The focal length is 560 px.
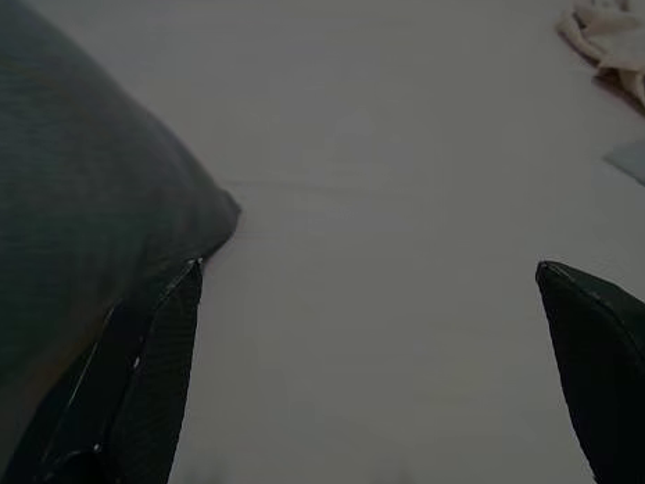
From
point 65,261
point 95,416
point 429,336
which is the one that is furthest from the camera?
point 429,336

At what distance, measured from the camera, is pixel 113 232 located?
0.230 m

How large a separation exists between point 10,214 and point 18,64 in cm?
5.7

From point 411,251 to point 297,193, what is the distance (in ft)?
0.309

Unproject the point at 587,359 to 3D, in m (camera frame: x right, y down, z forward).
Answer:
(0.043, 0.019, 0.093)

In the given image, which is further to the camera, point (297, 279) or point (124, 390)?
point (297, 279)

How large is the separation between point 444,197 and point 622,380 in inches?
12.70

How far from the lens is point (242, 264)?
13.32 inches

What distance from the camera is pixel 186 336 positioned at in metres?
0.101

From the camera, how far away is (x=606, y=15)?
0.624 m

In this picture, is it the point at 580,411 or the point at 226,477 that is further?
the point at 226,477

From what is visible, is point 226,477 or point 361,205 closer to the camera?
point 226,477

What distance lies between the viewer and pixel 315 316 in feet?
1.000

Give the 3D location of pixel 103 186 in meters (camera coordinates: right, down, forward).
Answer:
(-0.088, -0.022, 0.225)

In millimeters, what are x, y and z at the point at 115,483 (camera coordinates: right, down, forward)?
(-25, 29, 71)

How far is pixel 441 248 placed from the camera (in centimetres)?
35.3

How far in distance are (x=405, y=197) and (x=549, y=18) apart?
0.526 metres

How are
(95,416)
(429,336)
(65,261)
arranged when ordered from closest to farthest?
(95,416), (65,261), (429,336)

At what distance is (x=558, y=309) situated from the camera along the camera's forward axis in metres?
0.104

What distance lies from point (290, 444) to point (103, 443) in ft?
0.621

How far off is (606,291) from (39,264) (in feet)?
0.569

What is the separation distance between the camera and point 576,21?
0.678 meters

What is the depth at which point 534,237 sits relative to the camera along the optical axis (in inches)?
14.42
